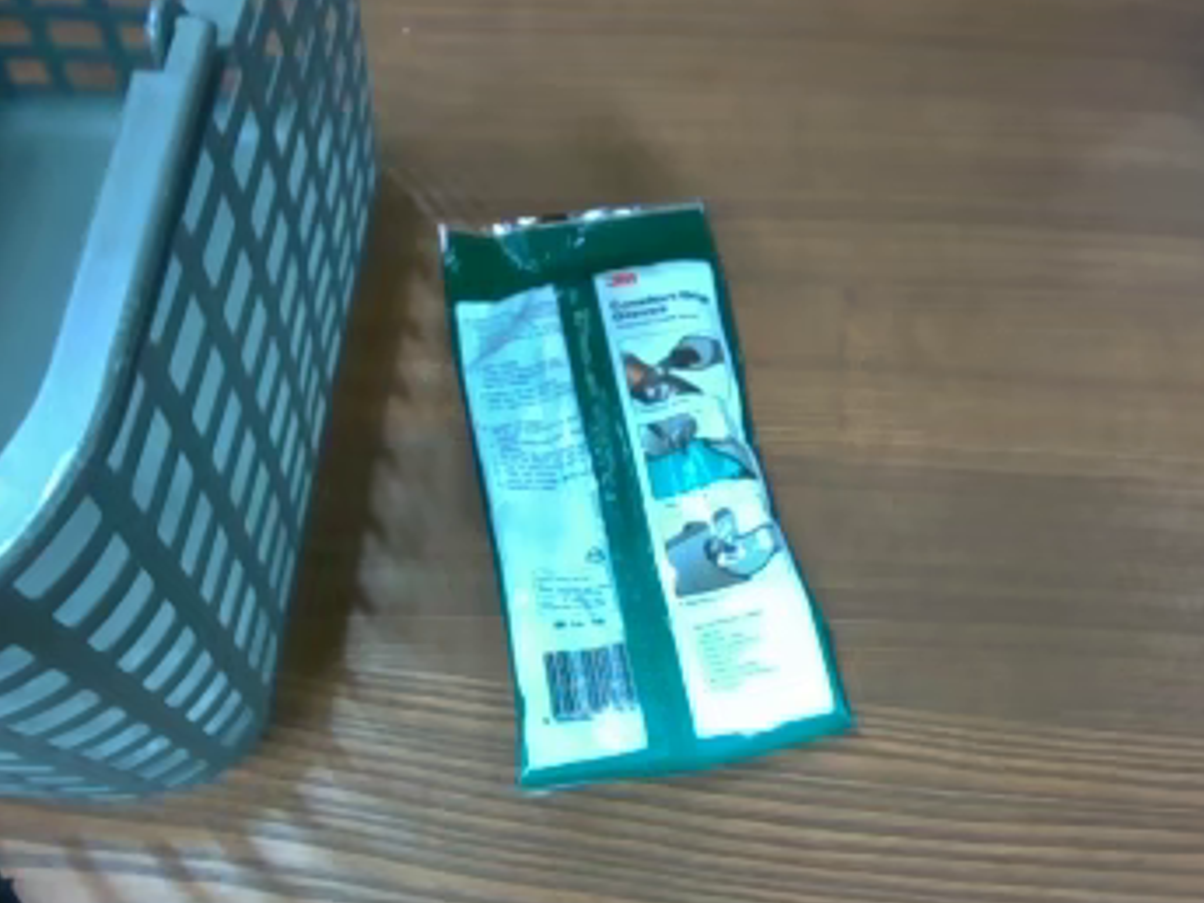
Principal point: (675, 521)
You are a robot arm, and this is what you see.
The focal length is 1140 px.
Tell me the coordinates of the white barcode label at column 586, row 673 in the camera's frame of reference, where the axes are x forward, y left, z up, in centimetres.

[47.2, 3.5, -6.4]

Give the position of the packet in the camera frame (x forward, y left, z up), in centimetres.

[48.3, 0.3, -4.6]

